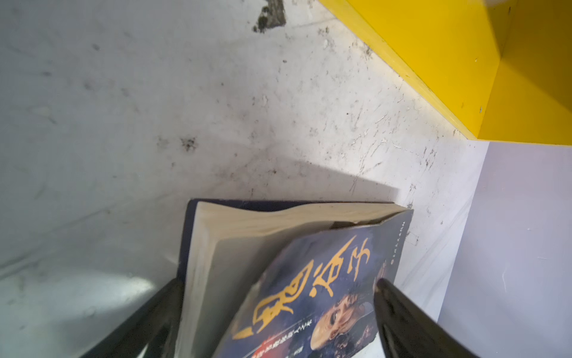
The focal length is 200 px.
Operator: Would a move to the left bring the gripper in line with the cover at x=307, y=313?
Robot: No
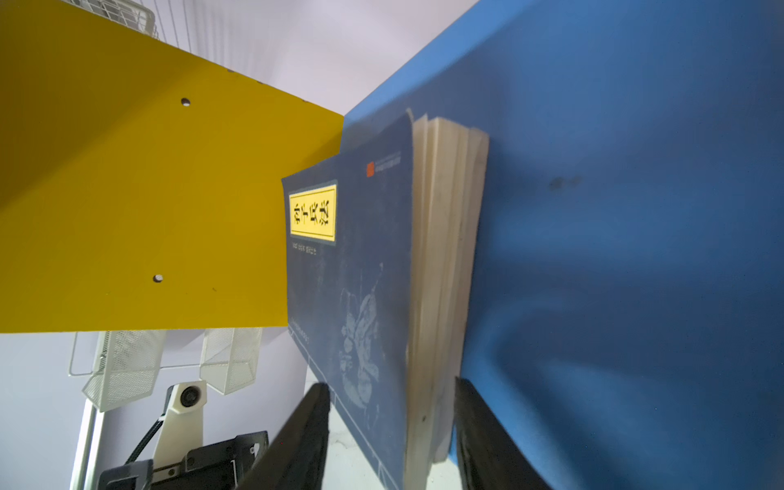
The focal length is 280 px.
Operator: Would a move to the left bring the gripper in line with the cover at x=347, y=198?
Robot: Yes
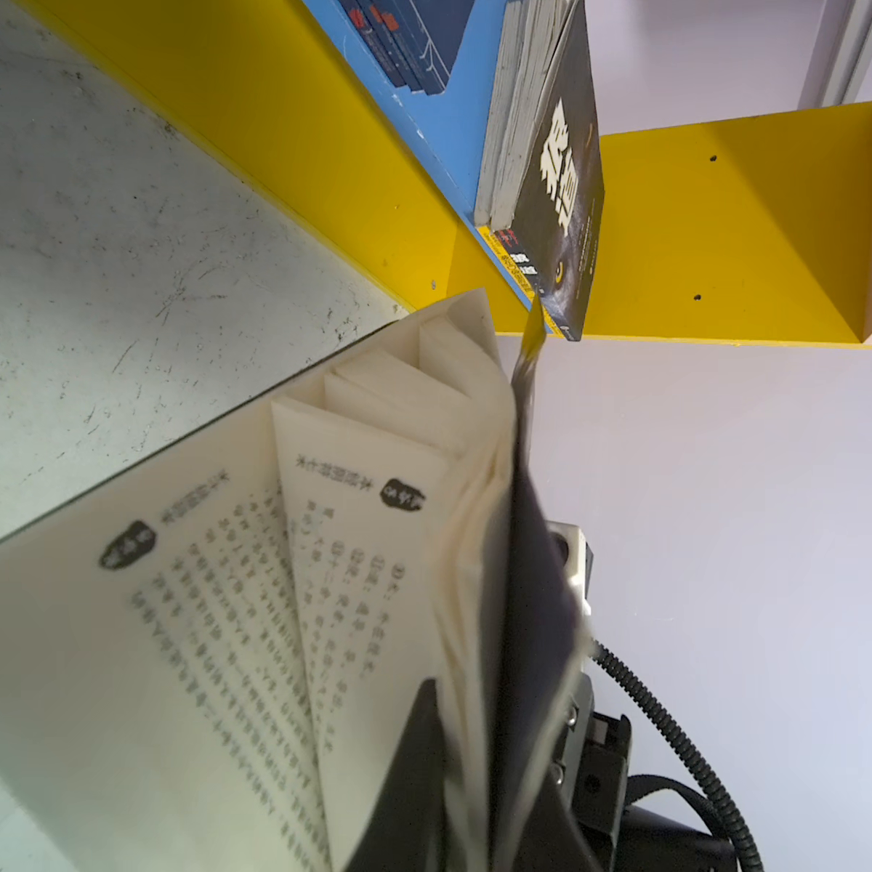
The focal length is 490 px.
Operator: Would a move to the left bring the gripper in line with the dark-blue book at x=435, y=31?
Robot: Yes
